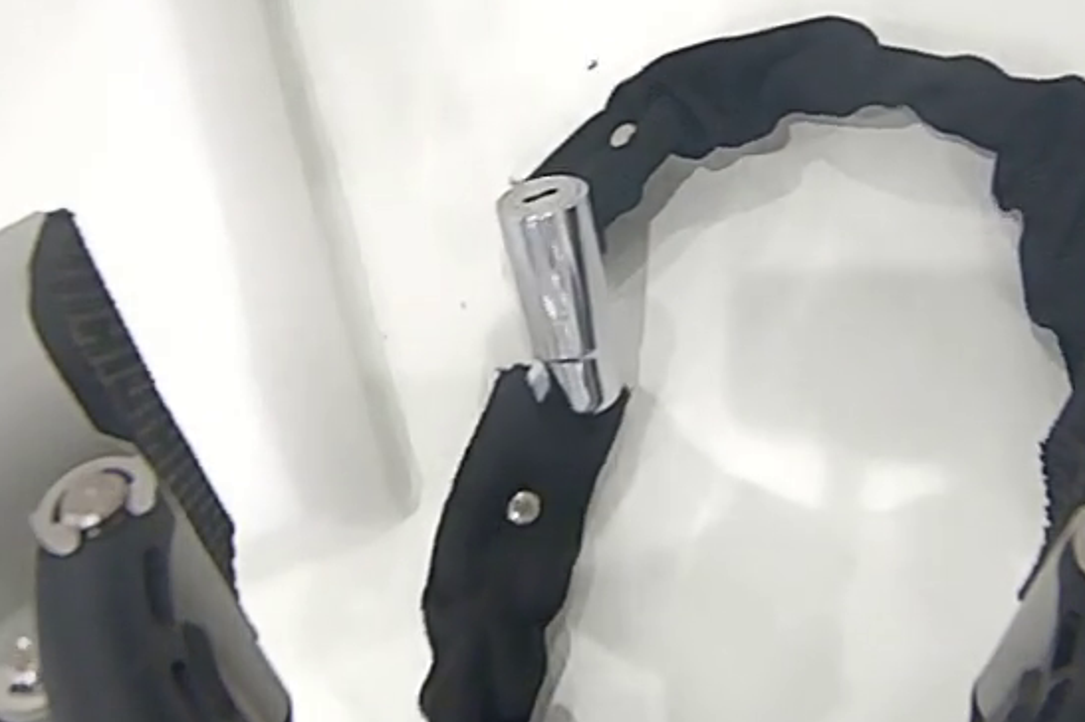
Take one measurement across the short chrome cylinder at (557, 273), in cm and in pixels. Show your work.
True size ≈ 5.0 cm
Opposite edges: (537, 176), (586, 413)
Size in pixels = √((586 - 537)² + (413 - 176)²) = 242 px
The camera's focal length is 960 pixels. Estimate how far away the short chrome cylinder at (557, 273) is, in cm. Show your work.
Depth = focal length × true size / size in pixels = 960 × 5.0 / 242 = 19.8 cm
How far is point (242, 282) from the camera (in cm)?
20.4
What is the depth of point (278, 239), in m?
0.221
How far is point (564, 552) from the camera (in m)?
0.203
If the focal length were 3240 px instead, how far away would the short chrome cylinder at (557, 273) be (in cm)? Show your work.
Depth = focal length × true size / size in pixels = 3240 × 5.0 / 242 = 66.9 cm
